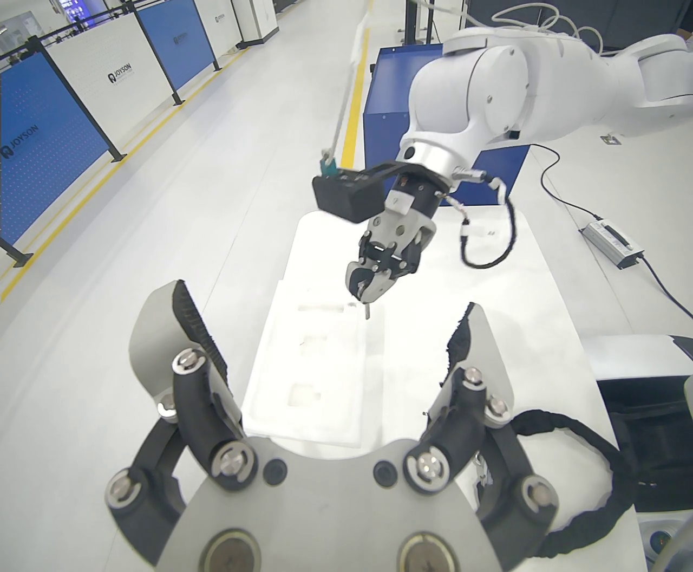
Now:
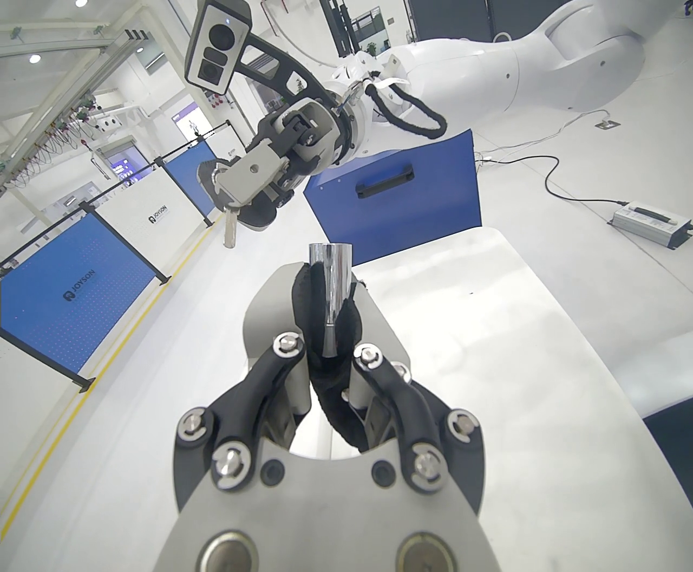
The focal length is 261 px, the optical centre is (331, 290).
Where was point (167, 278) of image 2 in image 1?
[121, 156]
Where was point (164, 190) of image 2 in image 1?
[131, 44]
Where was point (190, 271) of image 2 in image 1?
[151, 155]
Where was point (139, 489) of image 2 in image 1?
[97, 375]
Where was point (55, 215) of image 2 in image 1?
out of view
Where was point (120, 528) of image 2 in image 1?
[75, 410]
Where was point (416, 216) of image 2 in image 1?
hidden
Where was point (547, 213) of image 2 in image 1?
[535, 205]
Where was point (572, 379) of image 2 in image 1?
[558, 347]
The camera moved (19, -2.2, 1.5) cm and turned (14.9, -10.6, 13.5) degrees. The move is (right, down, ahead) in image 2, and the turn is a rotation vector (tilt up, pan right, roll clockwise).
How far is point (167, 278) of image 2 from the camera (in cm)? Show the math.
Same point in image 1: (121, 156)
Lens distortion: too large to triangulate
Depth by eye ≈ 333.3 cm
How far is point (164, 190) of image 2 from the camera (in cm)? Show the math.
Same point in image 1: (131, 44)
Lens distortion: too large to triangulate
Depth by eye ≈ 366.9 cm
